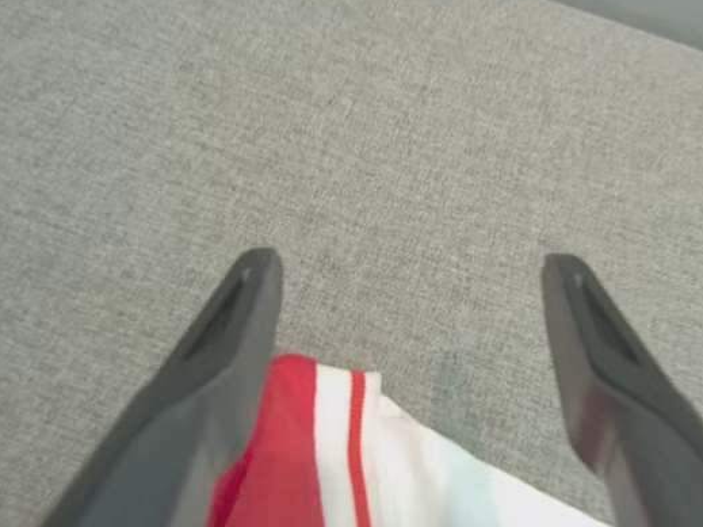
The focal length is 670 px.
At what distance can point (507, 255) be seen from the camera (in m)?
0.181

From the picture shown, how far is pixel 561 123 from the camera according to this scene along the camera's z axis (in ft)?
0.662

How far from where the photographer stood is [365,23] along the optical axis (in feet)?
0.694

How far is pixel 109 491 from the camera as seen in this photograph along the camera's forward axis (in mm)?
69

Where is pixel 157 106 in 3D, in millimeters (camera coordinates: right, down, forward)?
(-55, -45, 189)

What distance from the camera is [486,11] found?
0.728 feet

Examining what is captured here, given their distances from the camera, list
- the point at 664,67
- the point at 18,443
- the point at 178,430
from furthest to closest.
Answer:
the point at 664,67, the point at 18,443, the point at 178,430

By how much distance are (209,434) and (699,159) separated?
0.182 metres

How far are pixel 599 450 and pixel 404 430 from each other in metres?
0.080

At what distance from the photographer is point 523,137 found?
19.8cm

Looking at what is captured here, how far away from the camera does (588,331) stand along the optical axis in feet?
0.293

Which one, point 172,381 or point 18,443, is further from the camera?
point 18,443

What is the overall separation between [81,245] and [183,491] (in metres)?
0.113

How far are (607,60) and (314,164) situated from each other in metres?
0.109

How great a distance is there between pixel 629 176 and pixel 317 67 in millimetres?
100

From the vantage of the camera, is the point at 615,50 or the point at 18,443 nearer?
the point at 18,443

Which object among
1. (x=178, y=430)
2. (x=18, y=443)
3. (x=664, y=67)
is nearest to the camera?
(x=178, y=430)

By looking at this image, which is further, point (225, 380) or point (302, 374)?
point (302, 374)

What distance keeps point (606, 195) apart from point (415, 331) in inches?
2.86

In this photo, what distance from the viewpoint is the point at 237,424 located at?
0.287 ft

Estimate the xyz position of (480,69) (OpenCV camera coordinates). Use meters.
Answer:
(0.041, -0.062, 0.209)

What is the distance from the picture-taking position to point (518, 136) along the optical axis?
19.8cm

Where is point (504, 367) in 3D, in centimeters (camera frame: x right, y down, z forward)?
(3.9, 2.6, 16.9)
